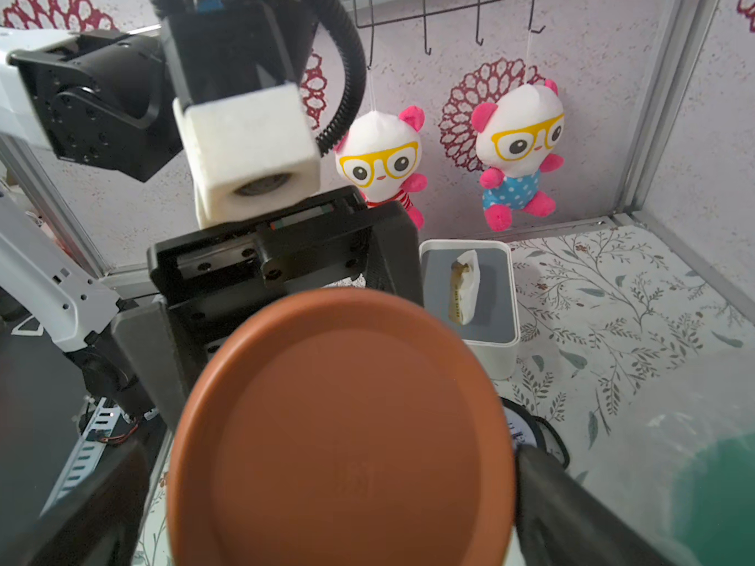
(1) Given the gripper's current pointing direction, how far ahead of the fingertips is the tissue box seen at <489, 334>?
Solution: Approx. 28.4 cm.
(2) Gripper needs to go left or right to reach the tissue box seen at <489, 334>?
Solution: Right.
(3) Check the distance from my fingertips to the brown-orange lid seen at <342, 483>.
Solution: Approx. 1.2 cm.
